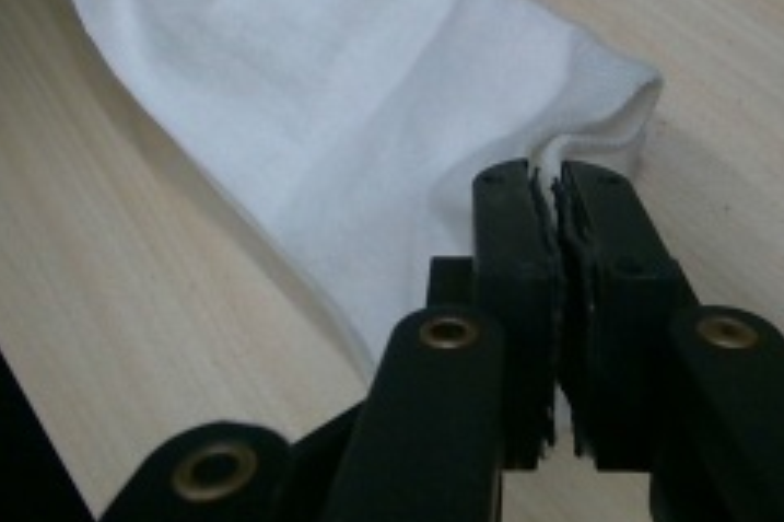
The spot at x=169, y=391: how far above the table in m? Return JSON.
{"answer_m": 0.000}
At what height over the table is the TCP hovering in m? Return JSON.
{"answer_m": 0.067}
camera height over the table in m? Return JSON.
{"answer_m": 0.173}
